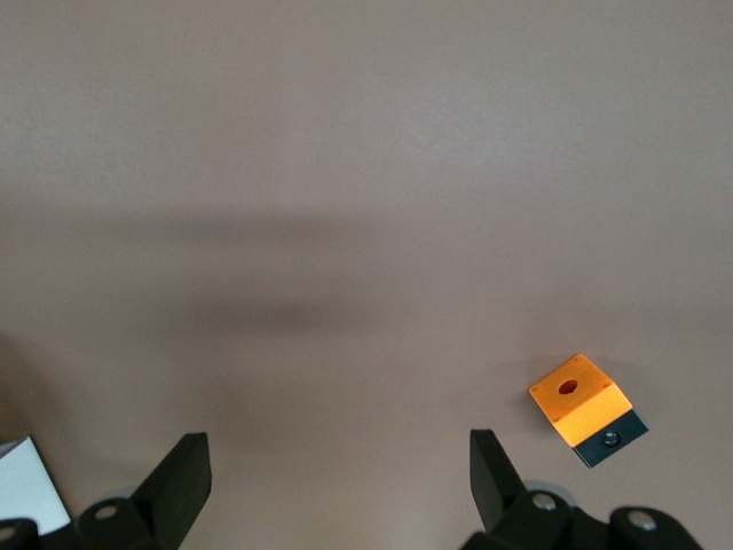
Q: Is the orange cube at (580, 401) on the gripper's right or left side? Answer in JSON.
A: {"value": "right"}
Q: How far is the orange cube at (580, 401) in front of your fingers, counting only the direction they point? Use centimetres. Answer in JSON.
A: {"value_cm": 25.4}
